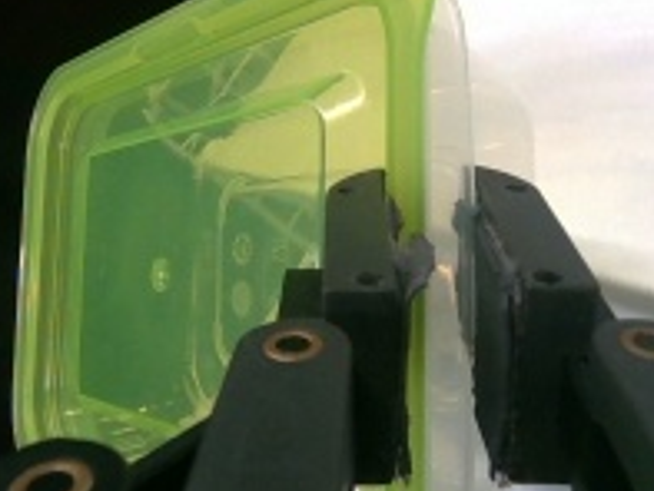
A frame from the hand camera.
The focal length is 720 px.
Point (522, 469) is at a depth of 0.080m.
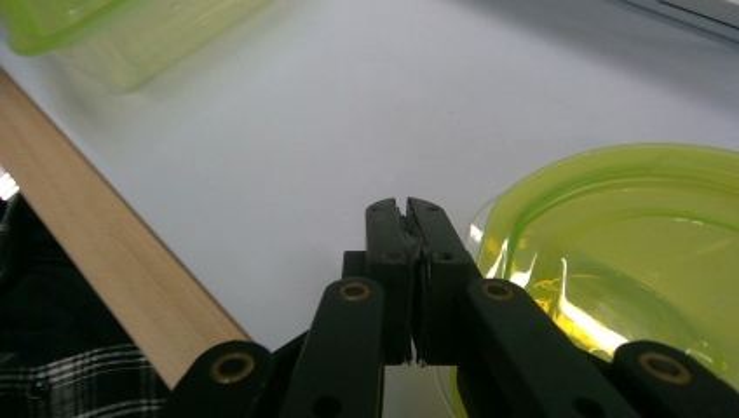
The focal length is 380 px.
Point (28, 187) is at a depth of 0.228m.
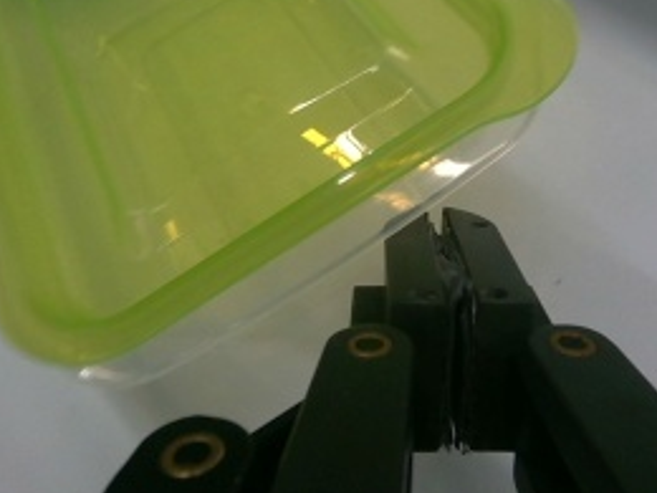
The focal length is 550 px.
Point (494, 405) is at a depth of 0.077m.
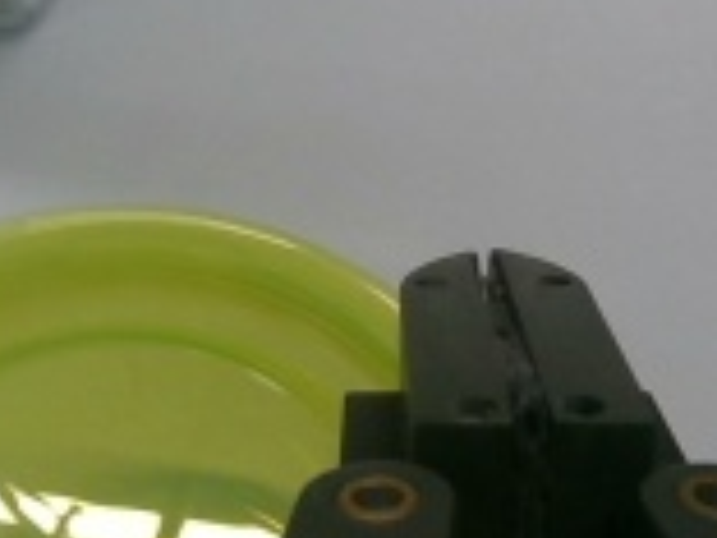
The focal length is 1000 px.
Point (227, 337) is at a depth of 0.193m.
